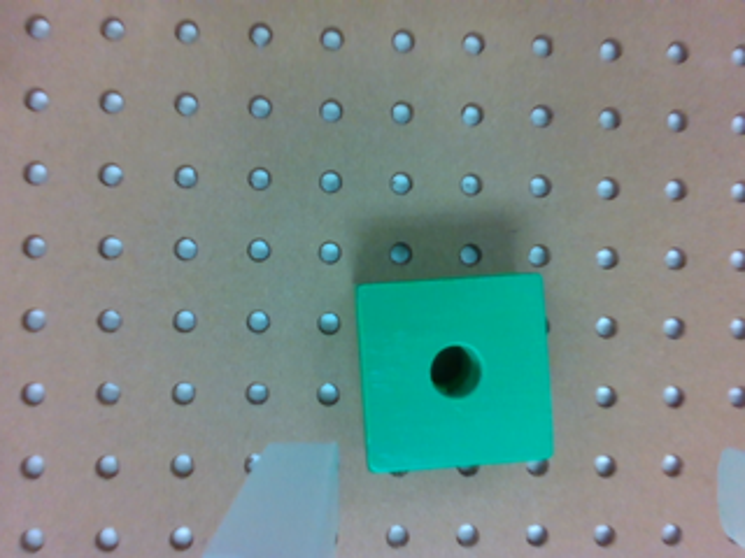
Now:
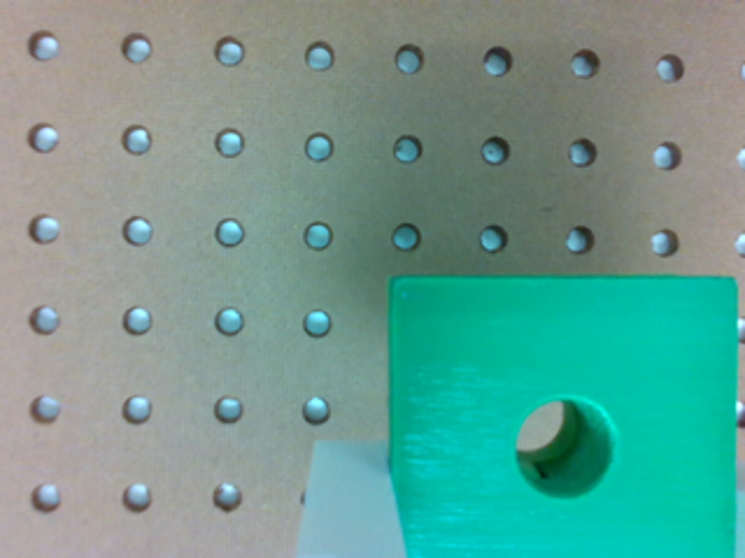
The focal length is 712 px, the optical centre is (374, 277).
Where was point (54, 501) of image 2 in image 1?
[114, 469]
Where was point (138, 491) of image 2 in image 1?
[183, 461]
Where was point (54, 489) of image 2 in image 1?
[114, 459]
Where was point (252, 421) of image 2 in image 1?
[276, 403]
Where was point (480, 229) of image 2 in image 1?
[460, 246]
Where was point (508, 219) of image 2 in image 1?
[482, 239]
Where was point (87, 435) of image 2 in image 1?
[142, 415]
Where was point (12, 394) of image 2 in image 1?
[82, 381]
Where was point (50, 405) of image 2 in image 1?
[111, 390]
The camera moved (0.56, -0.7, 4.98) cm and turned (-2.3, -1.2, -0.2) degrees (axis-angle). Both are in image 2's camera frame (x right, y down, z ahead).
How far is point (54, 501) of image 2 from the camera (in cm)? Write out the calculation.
In image 1: (114, 469)
Lens distortion: small
With the camera's turn undone = (114, 469) rotated by (2.3, 1.2, 0.2) degrees = (133, 437)
Shift in x = 133 - 54 = 79 px
Pixels from centre = 133 - 374 = -241 px
Depth = (focal length * move right - pixels from centre * move ahead) / shift = (712 * 0.56 - (-241) * 4.98) / 79 = (398.72 - (-1200.18)) / 79 = 1598.9 / 79 = 20.2 cm
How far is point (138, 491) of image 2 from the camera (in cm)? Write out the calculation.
In image 1: (183, 461)
Lens distortion: small
With the camera's turn undone = (183, 461) rotated by (2.3, 1.2, 0.2) degrees = (200, 429)
Shift in x = 200 - 138 = 62 px
Pixels from centre = 200 - 374 = -174 px
Depth = (focal length * move right - pixels from centre * move ahead) / shift = (712 * 0.56 - (-174) * 4.98) / 62 = (398.72 - (-866.52)) / 62 = 1265.24 / 62 = 20.4 cm
